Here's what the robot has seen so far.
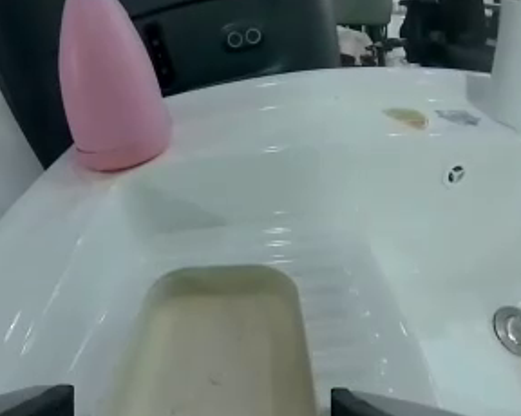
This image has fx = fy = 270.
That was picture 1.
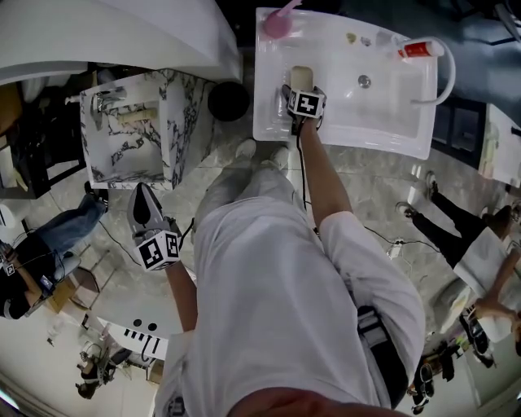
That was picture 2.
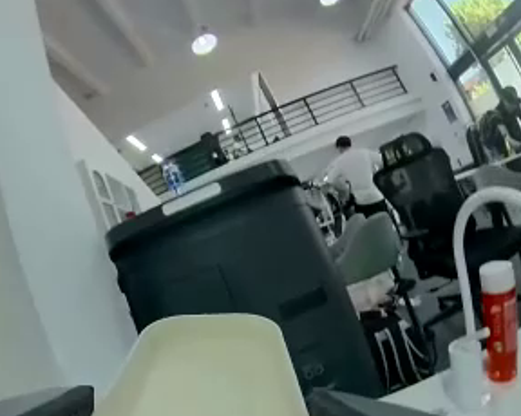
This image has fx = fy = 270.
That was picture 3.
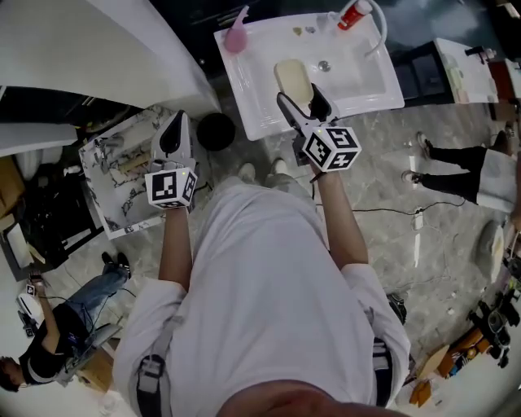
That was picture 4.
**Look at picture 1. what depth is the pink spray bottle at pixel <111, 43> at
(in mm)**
168

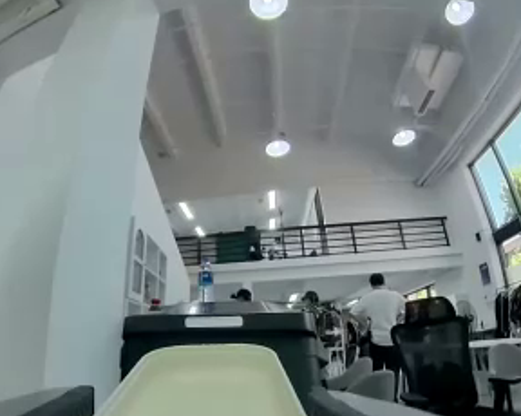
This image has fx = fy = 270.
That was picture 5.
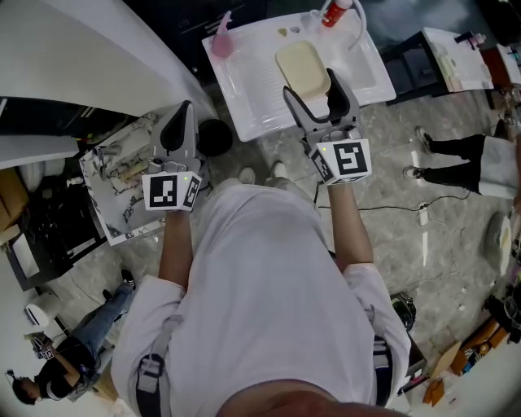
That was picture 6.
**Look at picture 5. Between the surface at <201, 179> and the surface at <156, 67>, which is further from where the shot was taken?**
surface at <201, 179>

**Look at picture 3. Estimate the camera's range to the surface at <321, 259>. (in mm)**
635

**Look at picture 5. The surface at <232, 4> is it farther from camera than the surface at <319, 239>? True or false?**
false

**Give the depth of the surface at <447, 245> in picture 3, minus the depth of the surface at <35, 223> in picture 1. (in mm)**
1379

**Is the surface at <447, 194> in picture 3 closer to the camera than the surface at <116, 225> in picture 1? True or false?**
false

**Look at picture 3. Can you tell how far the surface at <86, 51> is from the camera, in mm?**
4347

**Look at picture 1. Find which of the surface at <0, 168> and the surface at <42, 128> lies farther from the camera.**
surface at <42, 128>

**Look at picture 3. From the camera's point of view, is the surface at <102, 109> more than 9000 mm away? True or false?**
false

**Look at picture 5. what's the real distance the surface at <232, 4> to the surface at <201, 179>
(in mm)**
3704

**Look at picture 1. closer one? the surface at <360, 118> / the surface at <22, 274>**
surface at <22, 274>

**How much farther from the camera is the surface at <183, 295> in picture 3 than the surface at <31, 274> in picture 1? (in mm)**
450

